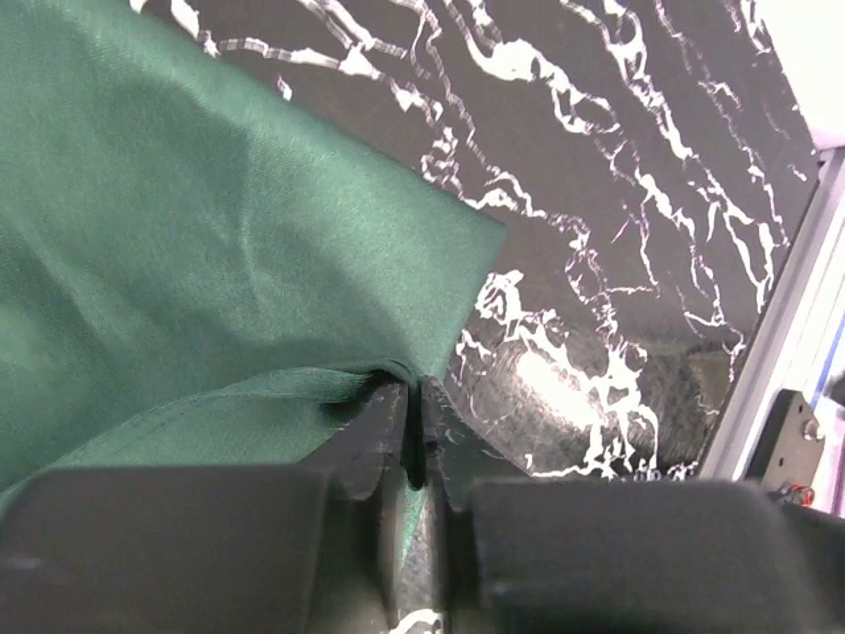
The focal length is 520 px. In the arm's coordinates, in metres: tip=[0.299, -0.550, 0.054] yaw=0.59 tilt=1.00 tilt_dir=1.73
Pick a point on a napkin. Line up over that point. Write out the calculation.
Napkin: pixel (198, 251)
Going straight down, the gripper lands at: (363, 376)
Error right in the picture ≈ -0.053 m
Error up in the picture ≈ 0.039 m
Picture right, in the arm's axes = (cos(yaw), sin(yaw)) = (cos(0.59), sin(0.59)) = (0.831, 0.556)
Picture up, in the arm's axes = (-sin(yaw), cos(yaw)) = (-0.556, 0.831)
Move = error right × picture right + error up × picture up = -0.053 × (0.831, 0.556) + 0.039 × (-0.556, 0.831) = (-0.066, 0.003) m
Goal = tip + move = (0.299, -0.550) + (-0.066, 0.003) = (0.233, -0.547) m
Length of the move = √((-0.066)² + 0.003²) = 0.066 m
Already lined up (within 0.02 m)? 0.066 ≥ 0.02, so no
